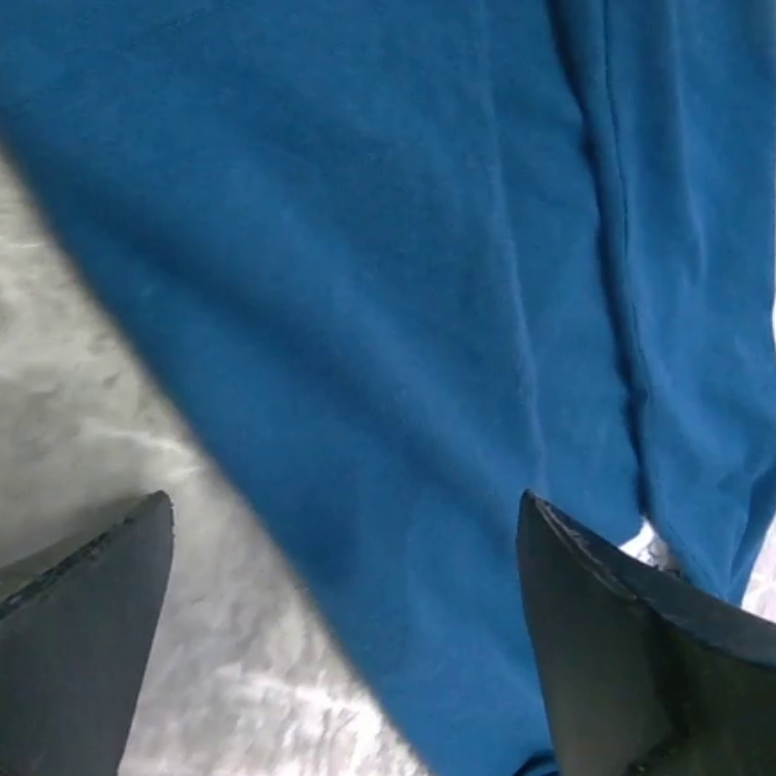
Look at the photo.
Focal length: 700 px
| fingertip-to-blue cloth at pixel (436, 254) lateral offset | right: 22 millimetres |
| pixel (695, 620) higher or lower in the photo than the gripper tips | lower |
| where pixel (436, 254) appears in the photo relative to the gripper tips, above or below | above |
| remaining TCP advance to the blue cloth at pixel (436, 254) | 63 millimetres |
